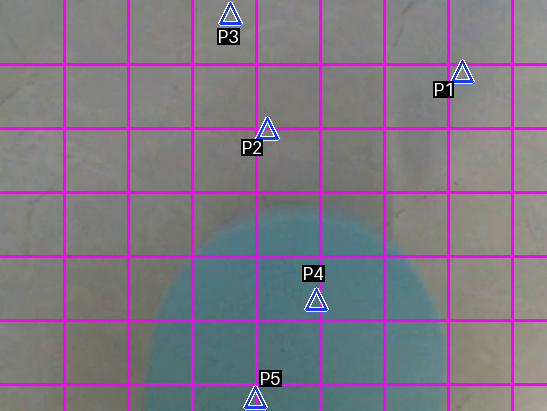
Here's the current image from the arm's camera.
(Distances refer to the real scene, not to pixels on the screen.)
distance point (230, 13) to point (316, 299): 49 mm
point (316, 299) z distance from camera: 80 mm
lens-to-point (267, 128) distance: 102 mm
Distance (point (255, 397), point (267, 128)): 43 mm
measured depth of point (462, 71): 101 mm
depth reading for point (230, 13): 101 mm
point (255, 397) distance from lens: 81 mm
